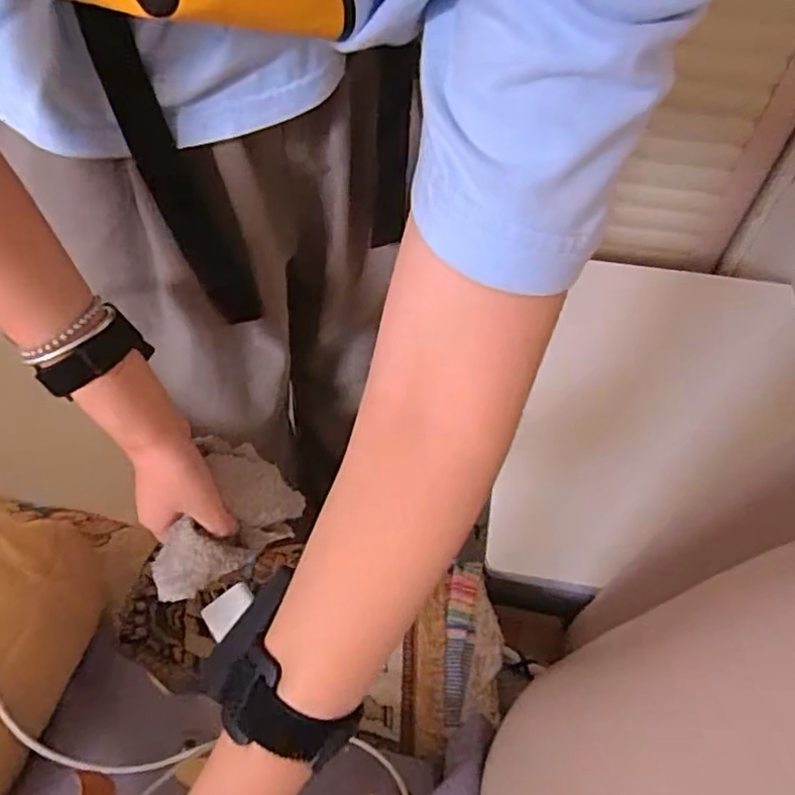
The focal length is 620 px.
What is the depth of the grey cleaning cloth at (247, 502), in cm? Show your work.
Edges: (245, 443), (189, 600)
Real size ~ 12.8 cm
Apparent size = sqrt((245 - 189)**2 + (600 - 443)**2) = 167 px
Depth = focal length * real size / apparent size = 620 * 12.8 / 167 = 47.5 cm
